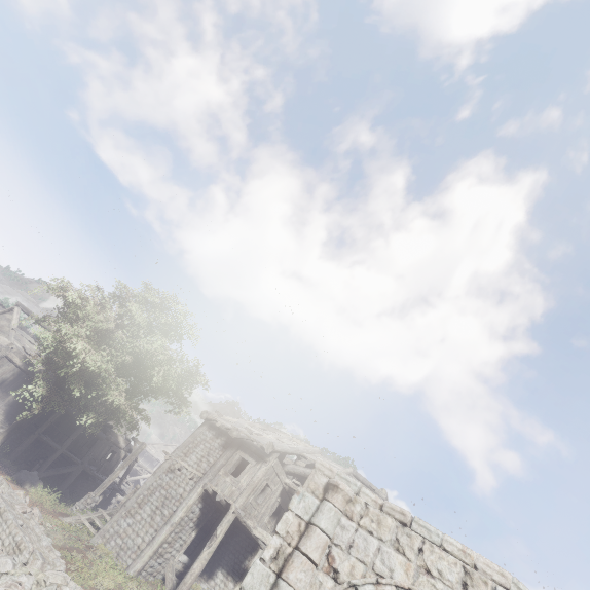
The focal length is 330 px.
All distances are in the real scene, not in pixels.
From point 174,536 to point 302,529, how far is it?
10.5 metres

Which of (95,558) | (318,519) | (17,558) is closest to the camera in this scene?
(318,519)

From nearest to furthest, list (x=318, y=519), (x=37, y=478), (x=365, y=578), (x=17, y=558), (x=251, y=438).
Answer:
(x=365, y=578), (x=318, y=519), (x=17, y=558), (x=251, y=438), (x=37, y=478)

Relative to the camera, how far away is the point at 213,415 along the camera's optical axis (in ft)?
62.8

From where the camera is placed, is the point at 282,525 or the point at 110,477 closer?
the point at 282,525

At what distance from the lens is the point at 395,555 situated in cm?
736

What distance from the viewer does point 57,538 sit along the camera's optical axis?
12.9 m

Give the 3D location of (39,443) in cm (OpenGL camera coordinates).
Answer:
(-1916, -1132, -2403)

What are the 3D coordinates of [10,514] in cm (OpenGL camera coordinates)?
(-918, -716, -1024)

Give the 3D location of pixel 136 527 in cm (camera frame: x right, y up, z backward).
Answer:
(-745, -1101, -1484)

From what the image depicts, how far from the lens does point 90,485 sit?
1091 inches

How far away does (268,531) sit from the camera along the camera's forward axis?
57.4 feet

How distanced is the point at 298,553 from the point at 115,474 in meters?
16.7

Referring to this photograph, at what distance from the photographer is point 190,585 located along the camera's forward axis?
1281 cm

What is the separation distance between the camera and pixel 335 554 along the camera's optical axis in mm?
7498

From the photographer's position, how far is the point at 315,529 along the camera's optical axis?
25.2 ft

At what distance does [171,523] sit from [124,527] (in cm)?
237

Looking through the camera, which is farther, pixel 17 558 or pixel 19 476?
pixel 19 476

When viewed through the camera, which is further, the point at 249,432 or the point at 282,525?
the point at 249,432

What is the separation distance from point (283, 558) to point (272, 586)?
558 millimetres

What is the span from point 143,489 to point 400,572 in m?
14.2

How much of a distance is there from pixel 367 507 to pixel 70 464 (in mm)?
25589

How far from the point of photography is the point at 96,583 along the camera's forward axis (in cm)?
1108
